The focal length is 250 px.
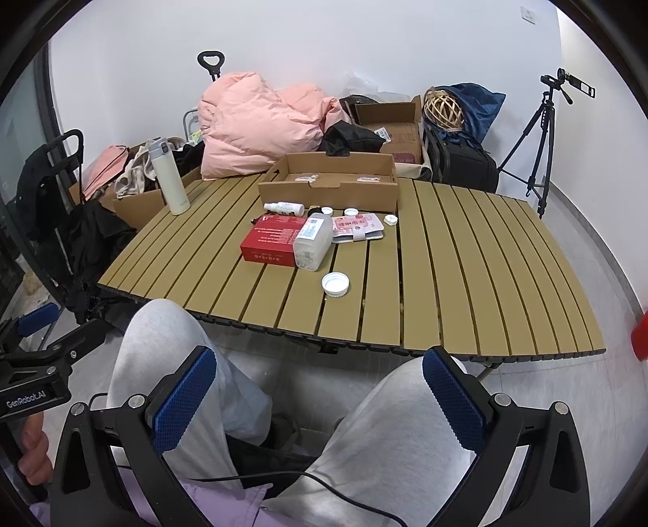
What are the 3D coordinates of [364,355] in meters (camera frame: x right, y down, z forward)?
(0.149, 0.272, 0.794)

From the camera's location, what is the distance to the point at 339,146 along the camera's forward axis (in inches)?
27.14

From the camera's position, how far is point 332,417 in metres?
0.657

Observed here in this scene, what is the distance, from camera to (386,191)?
0.480 meters

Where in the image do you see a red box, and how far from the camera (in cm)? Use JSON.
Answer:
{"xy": [273, 241], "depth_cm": 42.1}

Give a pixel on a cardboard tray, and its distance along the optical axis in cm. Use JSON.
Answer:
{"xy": [328, 191], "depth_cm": 50.9}

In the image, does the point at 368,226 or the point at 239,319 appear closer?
the point at 239,319

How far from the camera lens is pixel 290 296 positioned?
37.7 cm

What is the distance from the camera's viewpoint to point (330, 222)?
1.402 ft

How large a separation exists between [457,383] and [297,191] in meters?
0.512

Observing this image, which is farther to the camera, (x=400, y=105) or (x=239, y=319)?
(x=400, y=105)

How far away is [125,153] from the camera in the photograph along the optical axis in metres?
1.028

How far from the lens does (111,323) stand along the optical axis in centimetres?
86.3

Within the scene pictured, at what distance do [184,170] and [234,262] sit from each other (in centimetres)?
66.8

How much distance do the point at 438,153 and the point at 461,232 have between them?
30.0 cm

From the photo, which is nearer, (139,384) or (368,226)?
(139,384)

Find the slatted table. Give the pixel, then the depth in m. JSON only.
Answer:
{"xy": [466, 264], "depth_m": 0.398}

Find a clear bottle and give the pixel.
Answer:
(314,243)

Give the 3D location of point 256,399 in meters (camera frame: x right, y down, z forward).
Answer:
(-0.119, 0.235, 0.416)

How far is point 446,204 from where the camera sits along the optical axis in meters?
0.538

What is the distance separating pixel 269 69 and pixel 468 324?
4.059 feet
